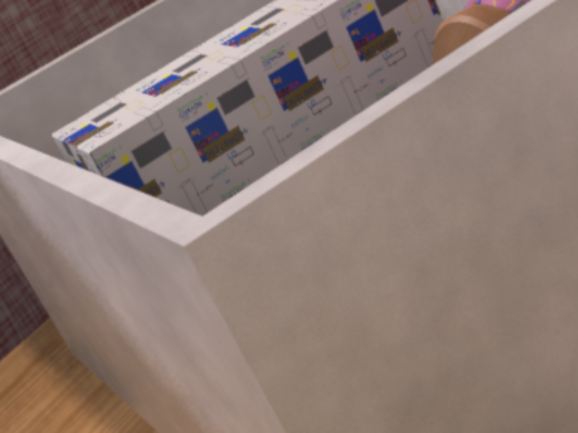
The spot at pixel [498, 41] and the spot at pixel [145, 382] differ in depth, and the closer of them is the spot at pixel [498, 41].
The spot at pixel [498, 41] and the spot at pixel [284, 23] are 23.1 cm apart.
The depth at the spot at pixel [427, 342] is 37.4 cm.
The distance separating the spot at pixel [145, 382] and the spot at pixel [244, 33] is roughly 18.9 cm.
The depth at the spot at pixel [126, 403] is 64.8 cm.
The camera sees the spot at pixel [284, 23] at a depth of 58.5 cm.
Looking through the camera, the spot at pixel [44, 50] is about 97.4 cm away.
The estimated depth of the spot at pixel [244, 33] from the camera is 59.9 cm.
